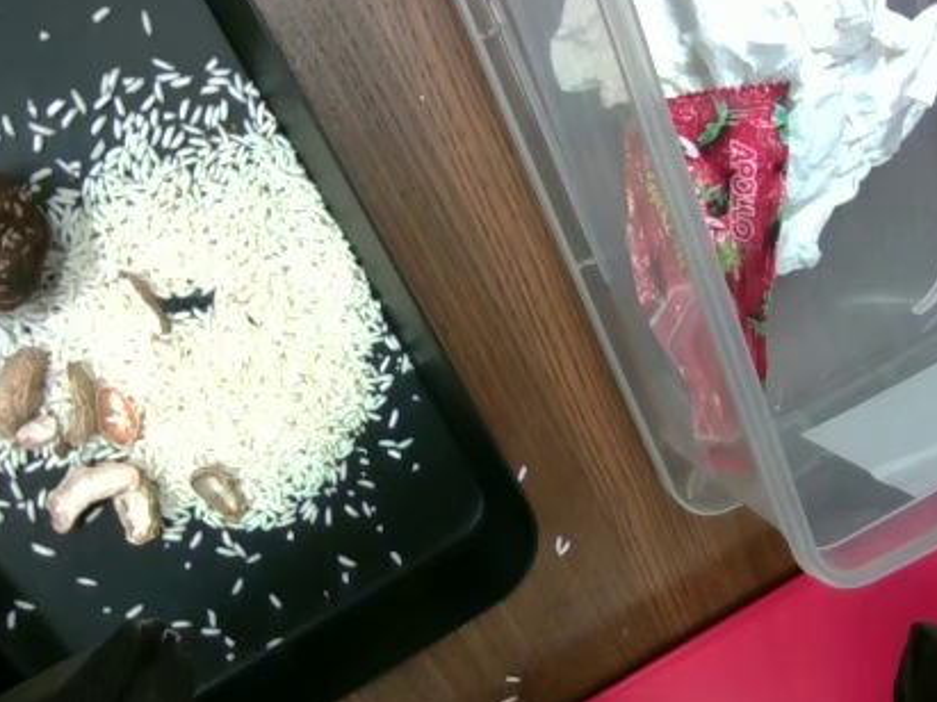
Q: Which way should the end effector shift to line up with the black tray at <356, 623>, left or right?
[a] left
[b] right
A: [a] left
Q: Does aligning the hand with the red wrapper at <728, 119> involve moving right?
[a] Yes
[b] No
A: [a] Yes
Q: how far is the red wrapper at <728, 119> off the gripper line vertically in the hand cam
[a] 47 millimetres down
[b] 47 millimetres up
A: [b] 47 millimetres up
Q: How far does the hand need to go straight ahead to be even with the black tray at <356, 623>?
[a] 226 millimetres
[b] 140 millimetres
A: [b] 140 millimetres
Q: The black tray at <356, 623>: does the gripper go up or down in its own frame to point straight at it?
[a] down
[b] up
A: [a] down
